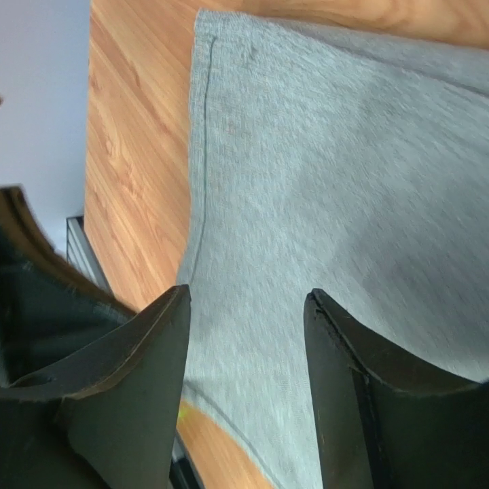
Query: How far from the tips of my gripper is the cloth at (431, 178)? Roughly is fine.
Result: Distance is 71mm.
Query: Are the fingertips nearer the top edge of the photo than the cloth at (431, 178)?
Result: No.
